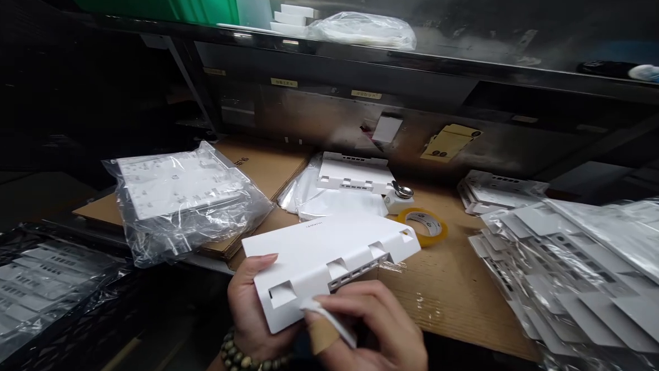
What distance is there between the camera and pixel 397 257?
0.778 feet

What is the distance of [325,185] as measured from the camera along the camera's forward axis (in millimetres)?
503

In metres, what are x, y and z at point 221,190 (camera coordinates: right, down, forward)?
(-0.194, 0.013, 0.316)

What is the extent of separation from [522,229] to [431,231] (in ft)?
0.52

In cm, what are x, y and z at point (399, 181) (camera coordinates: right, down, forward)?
(26.6, -1.9, 65.3)

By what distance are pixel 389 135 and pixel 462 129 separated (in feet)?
0.59

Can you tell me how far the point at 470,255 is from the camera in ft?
1.32

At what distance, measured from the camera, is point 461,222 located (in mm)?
479

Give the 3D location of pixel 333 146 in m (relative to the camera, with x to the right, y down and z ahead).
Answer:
(0.017, -0.208, 0.712)

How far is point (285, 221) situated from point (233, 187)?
6.47 inches

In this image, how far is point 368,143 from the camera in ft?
1.80

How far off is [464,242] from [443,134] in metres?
0.38

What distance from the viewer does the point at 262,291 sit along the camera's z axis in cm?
15.9

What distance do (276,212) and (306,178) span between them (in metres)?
0.17

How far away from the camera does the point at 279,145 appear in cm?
66.1

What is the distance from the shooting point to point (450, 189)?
24.01 inches

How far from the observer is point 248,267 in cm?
17.6

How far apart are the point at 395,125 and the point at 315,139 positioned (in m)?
0.30
